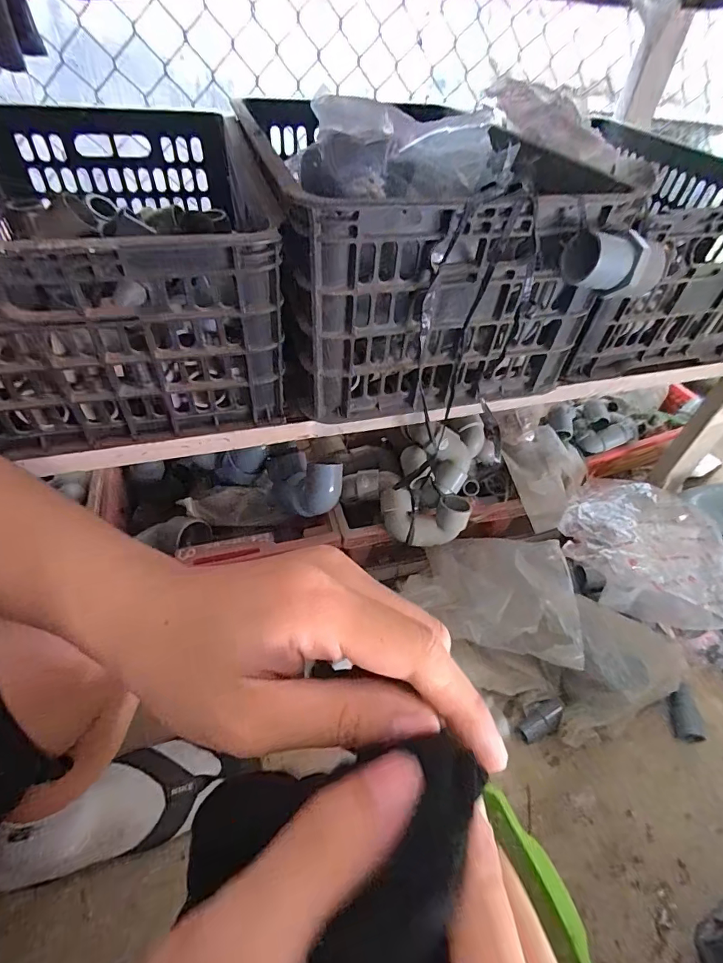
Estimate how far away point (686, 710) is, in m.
0.624
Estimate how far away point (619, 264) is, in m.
0.355
